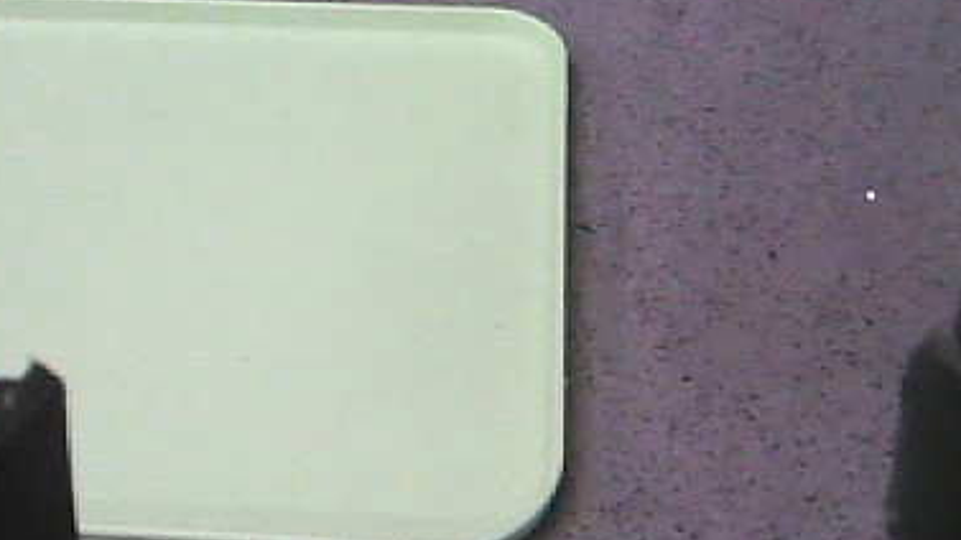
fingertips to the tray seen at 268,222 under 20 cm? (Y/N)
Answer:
N
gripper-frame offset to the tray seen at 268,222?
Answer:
left by 6.8 cm, down by 12.1 cm, forward by 30.5 cm
